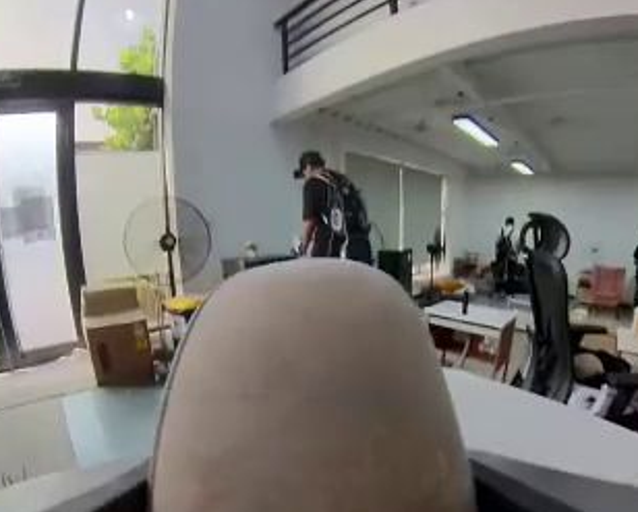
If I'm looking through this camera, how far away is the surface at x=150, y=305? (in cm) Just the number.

251.2

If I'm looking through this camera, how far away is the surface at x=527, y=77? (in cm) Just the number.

255.2

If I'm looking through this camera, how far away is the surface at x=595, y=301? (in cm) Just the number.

440.7

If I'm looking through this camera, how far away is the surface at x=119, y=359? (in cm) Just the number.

202.2

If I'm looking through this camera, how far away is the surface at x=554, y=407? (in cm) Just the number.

49.0

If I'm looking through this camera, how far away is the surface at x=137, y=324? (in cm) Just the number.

212.4

